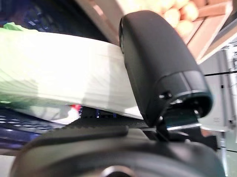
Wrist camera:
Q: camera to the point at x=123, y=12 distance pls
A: 20.0 cm.
